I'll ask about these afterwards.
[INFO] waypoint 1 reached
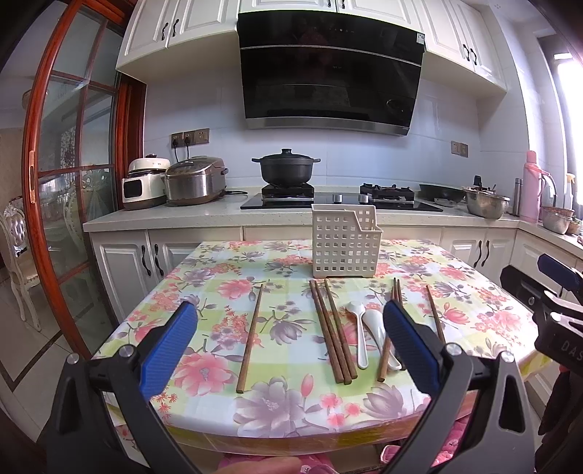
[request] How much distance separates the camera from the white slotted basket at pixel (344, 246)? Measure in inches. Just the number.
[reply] 18.0
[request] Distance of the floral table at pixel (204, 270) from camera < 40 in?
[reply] yes
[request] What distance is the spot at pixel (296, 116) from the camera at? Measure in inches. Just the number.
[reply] 40.8
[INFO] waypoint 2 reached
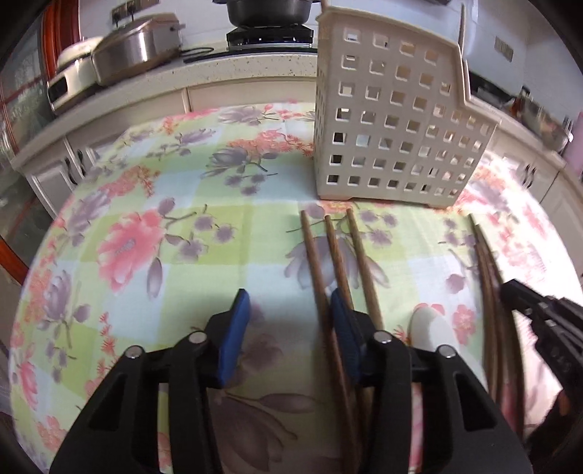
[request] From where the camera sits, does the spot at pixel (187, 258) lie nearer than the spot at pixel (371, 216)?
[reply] yes
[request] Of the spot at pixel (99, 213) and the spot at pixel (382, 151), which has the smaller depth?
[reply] spot at pixel (382, 151)
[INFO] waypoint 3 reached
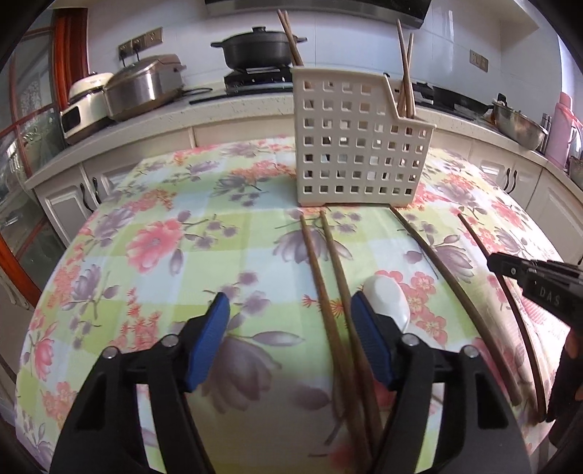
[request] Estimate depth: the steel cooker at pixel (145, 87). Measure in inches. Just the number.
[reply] 18.7
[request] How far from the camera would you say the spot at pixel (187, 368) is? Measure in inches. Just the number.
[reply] 2.5
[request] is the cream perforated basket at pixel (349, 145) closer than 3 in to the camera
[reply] no
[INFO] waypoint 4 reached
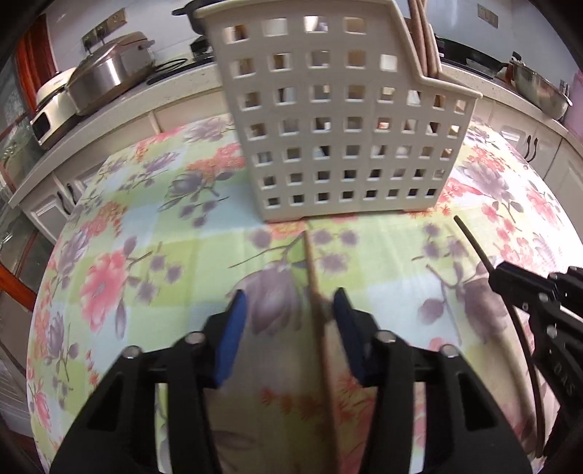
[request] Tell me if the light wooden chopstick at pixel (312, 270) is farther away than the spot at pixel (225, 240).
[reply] no
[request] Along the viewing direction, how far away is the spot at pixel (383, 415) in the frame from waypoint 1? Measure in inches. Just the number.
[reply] 6.7
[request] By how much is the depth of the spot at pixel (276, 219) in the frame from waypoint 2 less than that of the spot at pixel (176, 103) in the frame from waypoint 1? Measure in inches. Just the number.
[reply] 36.0
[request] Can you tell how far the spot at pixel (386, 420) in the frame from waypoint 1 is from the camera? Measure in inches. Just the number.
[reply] 6.5
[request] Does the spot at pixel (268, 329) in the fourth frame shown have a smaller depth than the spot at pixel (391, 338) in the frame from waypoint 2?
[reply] no
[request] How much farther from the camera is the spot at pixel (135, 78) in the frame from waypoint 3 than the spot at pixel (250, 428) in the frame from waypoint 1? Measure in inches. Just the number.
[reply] 10.4
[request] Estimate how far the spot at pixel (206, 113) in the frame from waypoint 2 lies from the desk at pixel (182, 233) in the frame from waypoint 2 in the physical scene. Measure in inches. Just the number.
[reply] 11.0
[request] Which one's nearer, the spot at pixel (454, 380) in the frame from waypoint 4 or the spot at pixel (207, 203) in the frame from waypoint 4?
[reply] spot at pixel (454, 380) in the frame from waypoint 4
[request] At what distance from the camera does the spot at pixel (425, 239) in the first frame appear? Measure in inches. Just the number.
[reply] 29.0
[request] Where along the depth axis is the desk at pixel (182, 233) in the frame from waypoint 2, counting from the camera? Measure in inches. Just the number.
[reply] 6.5
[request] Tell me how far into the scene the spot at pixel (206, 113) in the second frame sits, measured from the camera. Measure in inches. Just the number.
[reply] 13.0
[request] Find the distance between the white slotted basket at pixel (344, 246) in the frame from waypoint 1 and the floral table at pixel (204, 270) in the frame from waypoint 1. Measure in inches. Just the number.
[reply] 13.3
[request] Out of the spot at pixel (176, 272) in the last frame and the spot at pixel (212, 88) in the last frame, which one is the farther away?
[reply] spot at pixel (212, 88) in the last frame
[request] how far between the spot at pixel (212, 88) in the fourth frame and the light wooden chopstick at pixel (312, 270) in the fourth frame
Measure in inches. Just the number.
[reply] 12.8
